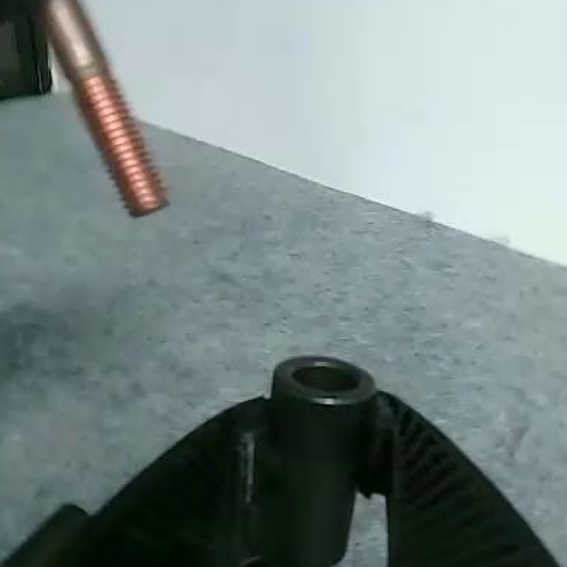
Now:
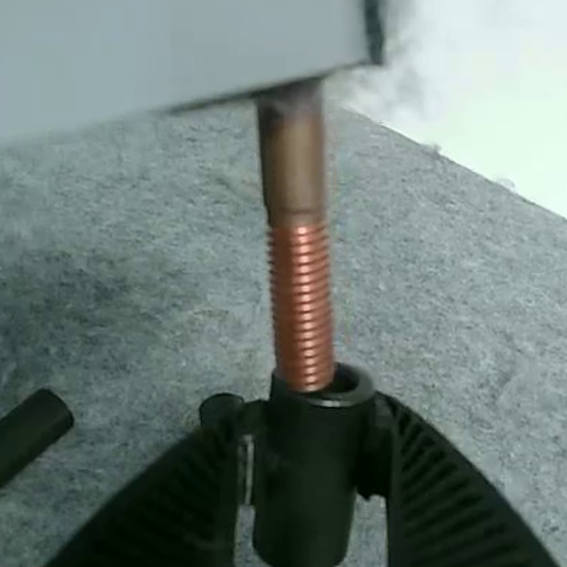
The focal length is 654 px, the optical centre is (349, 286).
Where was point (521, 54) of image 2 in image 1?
[494, 119]
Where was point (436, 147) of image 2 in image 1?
[429, 215]
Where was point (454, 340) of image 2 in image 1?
[465, 402]
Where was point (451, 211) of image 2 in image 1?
[450, 275]
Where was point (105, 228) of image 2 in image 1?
[117, 338]
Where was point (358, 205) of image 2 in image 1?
[358, 282]
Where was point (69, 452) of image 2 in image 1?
hidden
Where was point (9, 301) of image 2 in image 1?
[30, 421]
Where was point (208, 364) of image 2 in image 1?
hidden
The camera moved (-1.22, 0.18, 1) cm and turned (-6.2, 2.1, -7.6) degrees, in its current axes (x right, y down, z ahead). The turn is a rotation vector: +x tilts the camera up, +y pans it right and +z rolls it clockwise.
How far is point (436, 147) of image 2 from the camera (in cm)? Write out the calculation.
Same point in image 1: (429, 215)
Lens distortion: small
Without the rotation = (429, 215) rotated by (6.2, -2.1, 7.6) degrees = (419, 153)
Parallax in x = 419 - 436 = -17 px
Pixels from centre = 419 - 349 = 70 px
Depth = (focal length * move right - pixels from centre * move ahead) / parallax = (654 * (-1.22) - 70 * 1) / (-17) = (-797.88 - 70) / (-17) = -867.88 / (-17) = 51.1 cm
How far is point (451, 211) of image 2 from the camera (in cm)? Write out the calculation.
Same point in image 1: (450, 275)
Lens distortion: small
Without the rotation = (450, 275) rotated by (6.2, -2.1, 7.6) degrees = (431, 216)
Parallax in x = 431 - 451 = -20 px
Pixels from centre = 431 - 349 = 82 px
Depth = (focal length * move right - pixels from centre * move ahead) / parallax = (654 * (-1.22) - 82 * 1) / (-20) = (-797.88 - 82) / (-20) = -879.88 / (-20) = 44.0 cm
